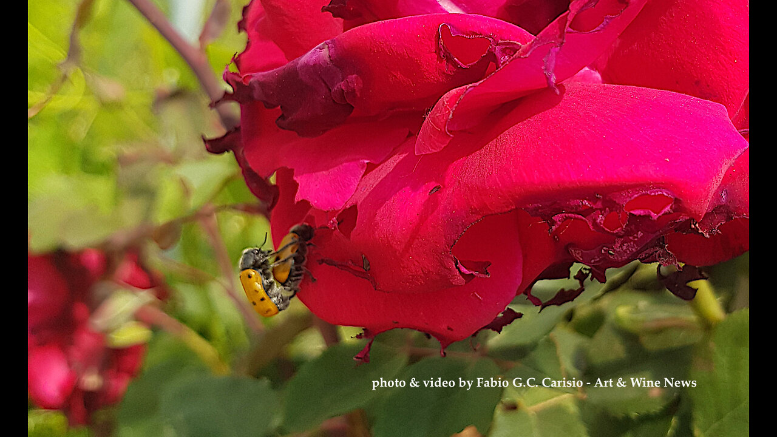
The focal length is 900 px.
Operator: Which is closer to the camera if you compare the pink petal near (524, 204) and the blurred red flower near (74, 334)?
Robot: pink petal
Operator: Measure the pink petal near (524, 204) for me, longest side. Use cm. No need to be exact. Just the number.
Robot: 5
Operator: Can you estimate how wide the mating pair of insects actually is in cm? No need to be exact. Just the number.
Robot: 1
